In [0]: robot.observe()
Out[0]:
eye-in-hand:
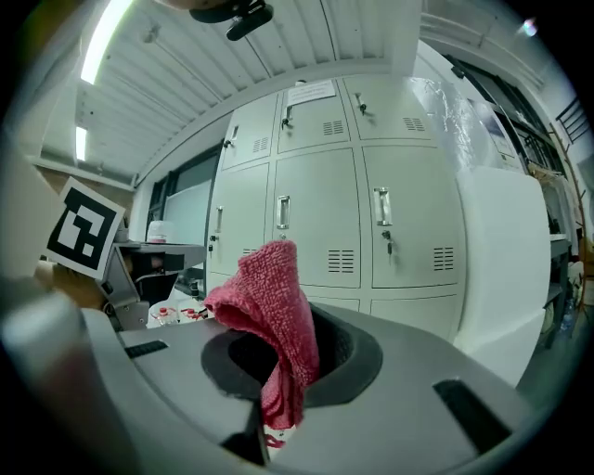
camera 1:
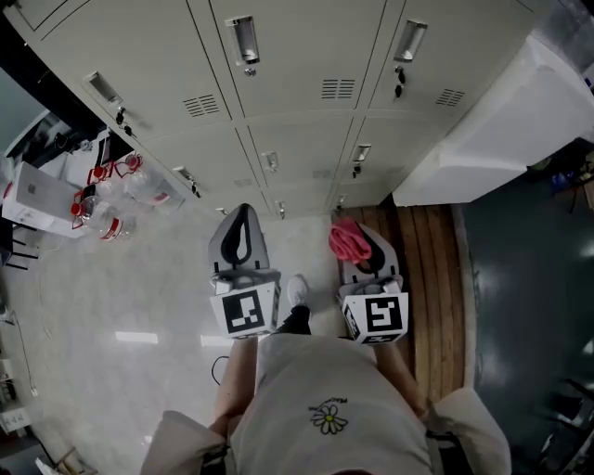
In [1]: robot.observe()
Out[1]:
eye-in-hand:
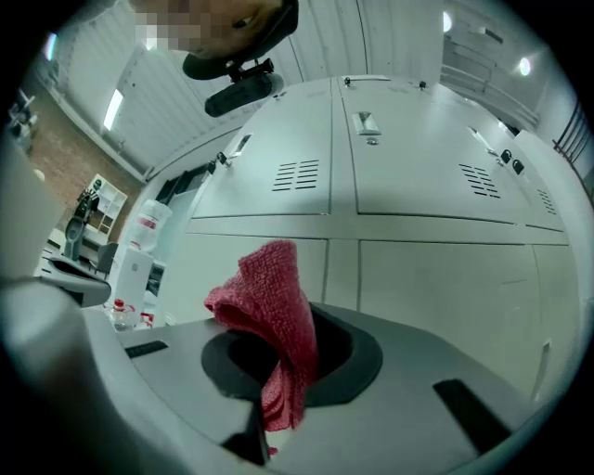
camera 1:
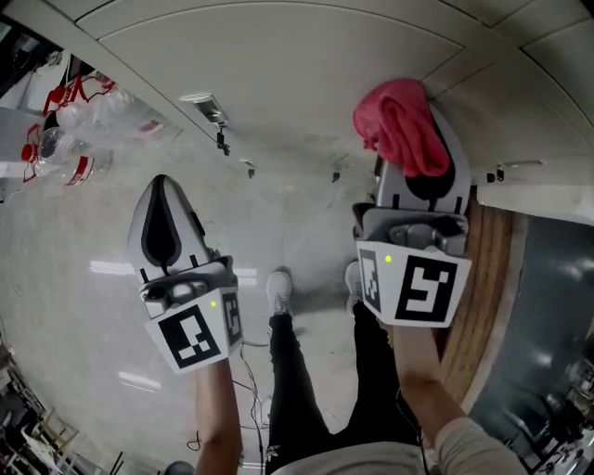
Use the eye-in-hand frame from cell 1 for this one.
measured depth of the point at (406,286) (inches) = 4.0
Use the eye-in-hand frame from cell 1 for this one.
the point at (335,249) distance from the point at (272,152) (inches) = 8.7
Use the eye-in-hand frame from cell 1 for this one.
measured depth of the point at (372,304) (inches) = 4.2
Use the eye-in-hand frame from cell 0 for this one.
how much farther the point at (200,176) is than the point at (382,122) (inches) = 59.9
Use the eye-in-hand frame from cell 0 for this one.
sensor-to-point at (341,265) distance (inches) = 14.3
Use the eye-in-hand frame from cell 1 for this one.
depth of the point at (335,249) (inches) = 5.4
